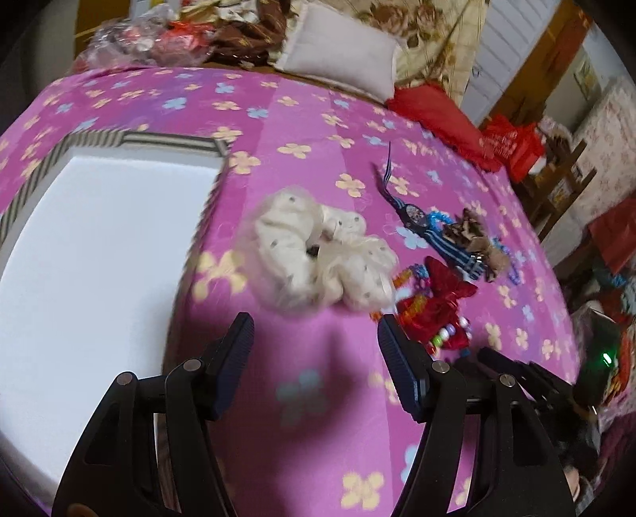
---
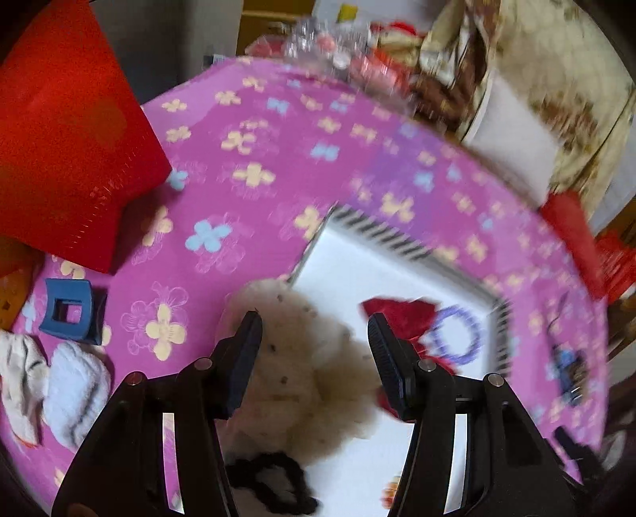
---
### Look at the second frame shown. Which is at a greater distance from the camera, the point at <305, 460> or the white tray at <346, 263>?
the white tray at <346, 263>

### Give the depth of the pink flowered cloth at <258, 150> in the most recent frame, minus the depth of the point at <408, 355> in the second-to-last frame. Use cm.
20.2 cm

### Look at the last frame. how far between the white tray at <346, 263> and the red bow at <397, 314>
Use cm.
about 6.7 cm

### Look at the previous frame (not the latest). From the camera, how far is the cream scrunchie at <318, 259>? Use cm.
about 15.9 cm

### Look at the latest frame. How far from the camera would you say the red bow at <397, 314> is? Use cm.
about 19.3 cm

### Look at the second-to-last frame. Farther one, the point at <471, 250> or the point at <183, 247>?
the point at <471, 250>

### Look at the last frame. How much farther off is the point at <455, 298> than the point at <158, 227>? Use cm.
about 3.5 cm

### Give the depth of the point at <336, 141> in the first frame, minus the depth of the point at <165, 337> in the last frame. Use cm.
17.8 cm

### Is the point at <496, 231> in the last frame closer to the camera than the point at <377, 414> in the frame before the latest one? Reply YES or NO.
NO

